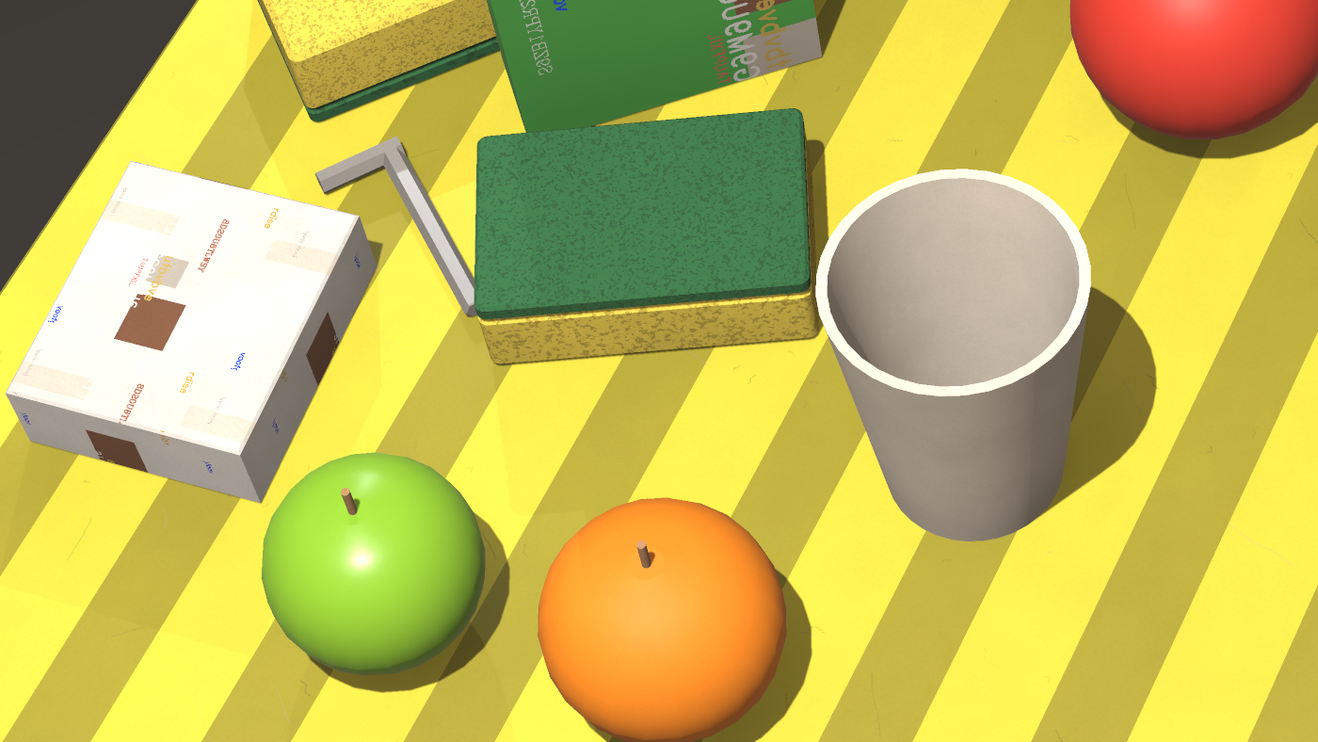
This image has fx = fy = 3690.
What is the Euclidean distance between point column 1090, row 39 and the cup at column 960, row 320? I need it in cm. Answer: 9.7 cm
i need the depth for point column 196, row 370
I need it in cm. Answer: 106.2 cm
what's the real distance the hex key at column 416, row 207 to point column 32, row 228
I need it in cm. Answer: 94.4 cm
